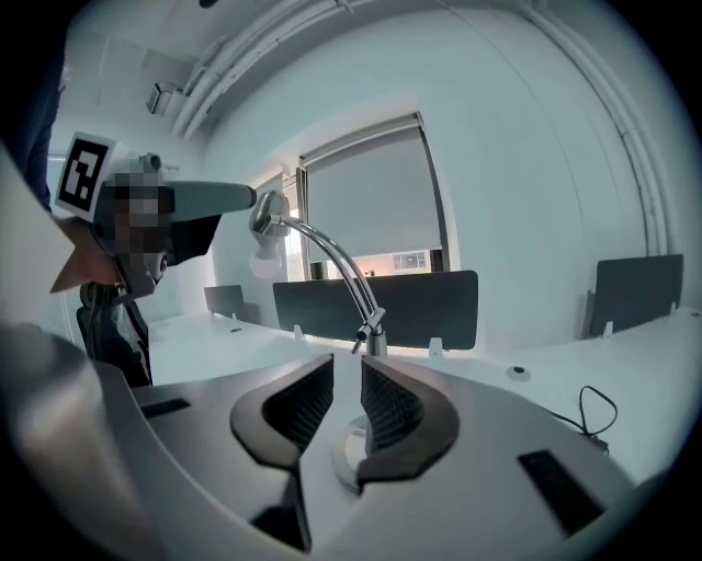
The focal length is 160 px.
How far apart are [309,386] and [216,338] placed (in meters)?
0.980

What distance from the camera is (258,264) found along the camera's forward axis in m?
0.226

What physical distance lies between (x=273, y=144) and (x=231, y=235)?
86.4 centimetres

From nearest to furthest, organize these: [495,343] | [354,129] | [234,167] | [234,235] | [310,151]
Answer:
[495,343] < [354,129] < [310,151] < [234,167] < [234,235]

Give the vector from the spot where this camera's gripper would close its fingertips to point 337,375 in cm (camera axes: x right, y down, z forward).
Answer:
(-3.0, 22.5, 32.4)

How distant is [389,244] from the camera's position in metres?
0.771

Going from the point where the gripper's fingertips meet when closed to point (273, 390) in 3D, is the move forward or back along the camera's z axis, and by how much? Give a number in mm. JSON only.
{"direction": "back", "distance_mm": 42}

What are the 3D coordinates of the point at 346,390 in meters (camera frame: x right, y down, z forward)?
(-0.011, 0.279, 0.361)

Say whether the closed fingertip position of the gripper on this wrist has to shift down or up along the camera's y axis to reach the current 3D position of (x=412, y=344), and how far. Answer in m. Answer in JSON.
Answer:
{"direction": "down", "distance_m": 0.161}

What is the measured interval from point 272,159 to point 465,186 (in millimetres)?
1043

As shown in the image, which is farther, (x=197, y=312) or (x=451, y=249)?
(x=197, y=312)

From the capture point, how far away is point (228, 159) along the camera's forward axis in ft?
3.303

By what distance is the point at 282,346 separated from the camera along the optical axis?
24.89 inches

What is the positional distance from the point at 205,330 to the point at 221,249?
887 millimetres

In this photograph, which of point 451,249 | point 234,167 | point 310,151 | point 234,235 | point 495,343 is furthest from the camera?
point 234,235

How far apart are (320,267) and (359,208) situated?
1.443ft

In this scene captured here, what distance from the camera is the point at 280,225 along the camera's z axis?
0.650 feet

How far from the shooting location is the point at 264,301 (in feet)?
3.638

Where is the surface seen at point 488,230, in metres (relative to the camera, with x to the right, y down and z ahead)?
(0.435, -0.148, 0.422)

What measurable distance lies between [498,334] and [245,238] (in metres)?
1.588

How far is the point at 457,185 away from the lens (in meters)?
0.443

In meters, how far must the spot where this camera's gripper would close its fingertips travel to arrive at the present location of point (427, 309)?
0.423

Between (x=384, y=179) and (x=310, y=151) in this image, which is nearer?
(x=384, y=179)

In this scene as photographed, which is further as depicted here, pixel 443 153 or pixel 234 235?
pixel 234 235

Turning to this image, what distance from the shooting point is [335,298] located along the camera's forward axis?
0.600 metres

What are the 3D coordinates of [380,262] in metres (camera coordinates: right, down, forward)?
(0.164, -0.084, 0.903)

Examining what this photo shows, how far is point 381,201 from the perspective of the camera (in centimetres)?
75.8
